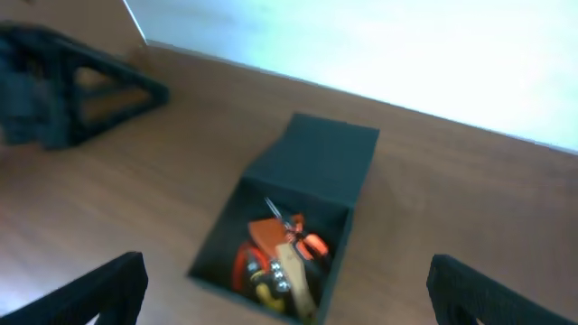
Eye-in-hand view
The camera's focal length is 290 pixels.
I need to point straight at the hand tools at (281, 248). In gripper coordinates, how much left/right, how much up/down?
Left: 1.0cm, down: 25.2cm.
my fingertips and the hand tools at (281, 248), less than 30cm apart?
No.
